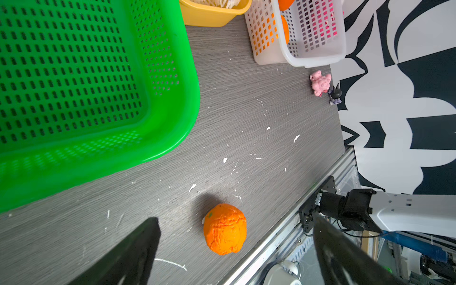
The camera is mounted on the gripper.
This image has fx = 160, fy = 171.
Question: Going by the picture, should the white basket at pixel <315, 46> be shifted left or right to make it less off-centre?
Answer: left

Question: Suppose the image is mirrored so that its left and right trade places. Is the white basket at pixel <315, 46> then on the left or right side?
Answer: left

